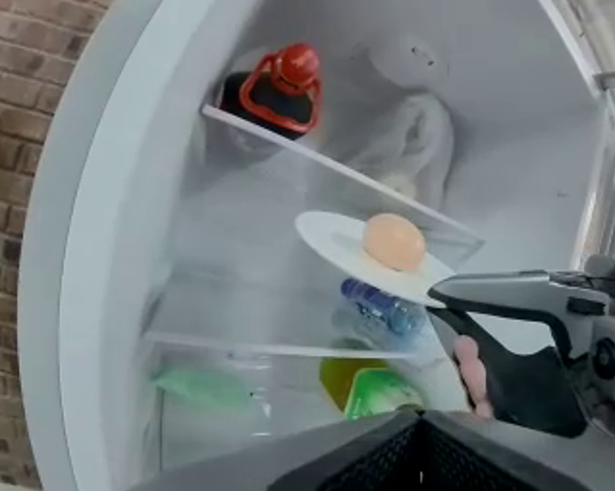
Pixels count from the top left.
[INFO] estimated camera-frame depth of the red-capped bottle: 24 cm
